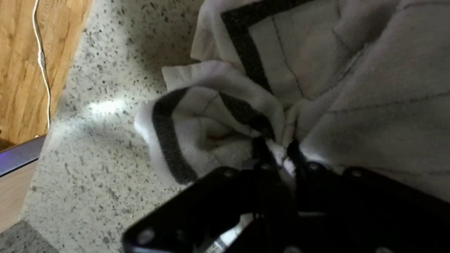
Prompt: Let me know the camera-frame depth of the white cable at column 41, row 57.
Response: Around 1496 mm

